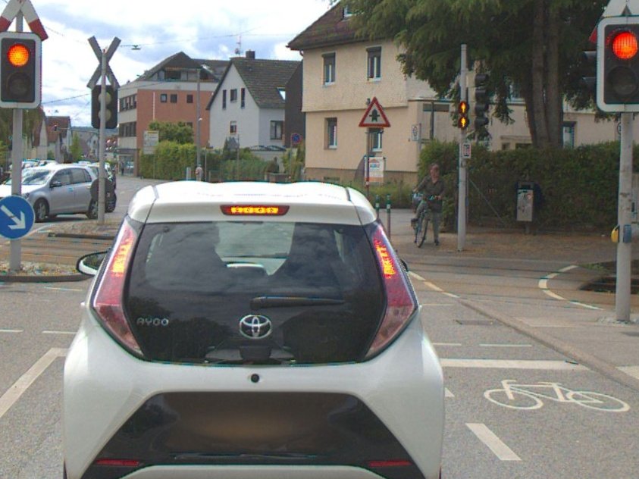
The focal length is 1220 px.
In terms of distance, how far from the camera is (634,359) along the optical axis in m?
10.7

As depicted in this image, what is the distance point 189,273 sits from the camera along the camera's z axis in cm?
516

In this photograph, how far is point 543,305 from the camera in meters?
16.0

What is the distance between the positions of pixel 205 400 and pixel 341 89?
5094cm

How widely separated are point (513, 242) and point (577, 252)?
78.5 inches

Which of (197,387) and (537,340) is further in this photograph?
(537,340)

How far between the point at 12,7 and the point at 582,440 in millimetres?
11733

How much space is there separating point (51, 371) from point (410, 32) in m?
20.0

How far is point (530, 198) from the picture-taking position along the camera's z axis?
2790 centimetres

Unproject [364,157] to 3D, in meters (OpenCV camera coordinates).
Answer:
(1.96, -3.46, 53.77)

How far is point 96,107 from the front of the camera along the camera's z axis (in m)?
29.5

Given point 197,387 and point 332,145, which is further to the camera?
point 332,145

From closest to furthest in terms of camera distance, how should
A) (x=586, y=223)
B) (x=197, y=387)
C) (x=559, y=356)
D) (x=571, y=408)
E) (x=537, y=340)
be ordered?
1. (x=197, y=387)
2. (x=571, y=408)
3. (x=559, y=356)
4. (x=537, y=340)
5. (x=586, y=223)

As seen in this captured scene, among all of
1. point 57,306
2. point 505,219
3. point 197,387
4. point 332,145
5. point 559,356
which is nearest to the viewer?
point 197,387

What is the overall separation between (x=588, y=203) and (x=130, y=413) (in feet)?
78.8

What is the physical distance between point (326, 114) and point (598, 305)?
40.5 meters

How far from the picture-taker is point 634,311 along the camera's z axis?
1606 cm

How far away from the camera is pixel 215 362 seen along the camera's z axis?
4.83m

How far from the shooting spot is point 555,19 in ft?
92.7

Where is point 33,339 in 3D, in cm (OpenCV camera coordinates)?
(-264, 88, 1123)

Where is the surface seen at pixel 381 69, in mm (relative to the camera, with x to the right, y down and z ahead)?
(2653, -6921, 52142)

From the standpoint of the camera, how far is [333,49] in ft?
183

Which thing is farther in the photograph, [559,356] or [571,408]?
[559,356]
